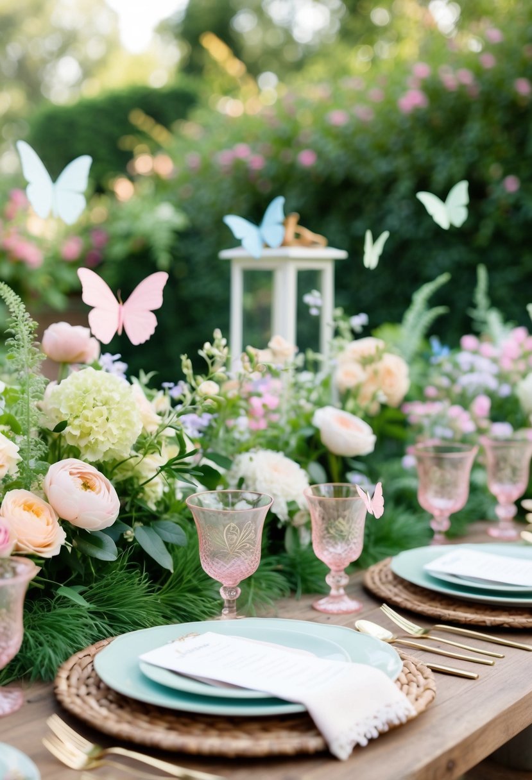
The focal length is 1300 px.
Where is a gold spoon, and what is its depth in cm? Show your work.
Position in the image: (408, 643)
Edges: (355, 625), (492, 665)
Span in the image = √((492 − 355)² + (665 − 625)²) = 143 px
Physical span ≈ 14.5 cm
Depth = focal length × physical span / span in the image = 1300 × 14.5 / 143 = 131.8 cm
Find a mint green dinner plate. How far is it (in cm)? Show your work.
Position in the image: (160, 695)
Edges: (97, 671), (391, 648)
Span in the image = √((391 − 97)² + (671 − 648)²) = 295 px
Physical span ≈ 27.1 cm
Depth = focal length × physical span / span in the image = 1300 × 27.1 / 295 = 119.4 cm
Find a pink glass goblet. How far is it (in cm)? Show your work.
Position in the image: (336, 540)
Edges: (333, 482), (339, 613)
Span in the image = √((339 − 333)² + (613 − 482)²) = 131 px
Physical span ≈ 14.3 cm
Depth = focal length × physical span / span in the image = 1300 × 14.3 / 131 = 141.9 cm
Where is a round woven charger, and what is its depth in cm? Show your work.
Position in the image: (205, 727)
Edges: (58, 699), (420, 711)
Span in the image = √((420 − 58)² + (711 − 699)²) = 362 px
Physical span ≈ 30.6 cm
Depth = focal length × physical span / span in the image = 1300 × 30.6 / 362 = 109.9 cm
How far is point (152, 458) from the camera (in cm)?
141.3
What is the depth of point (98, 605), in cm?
130.8
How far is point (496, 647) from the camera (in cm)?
131.8
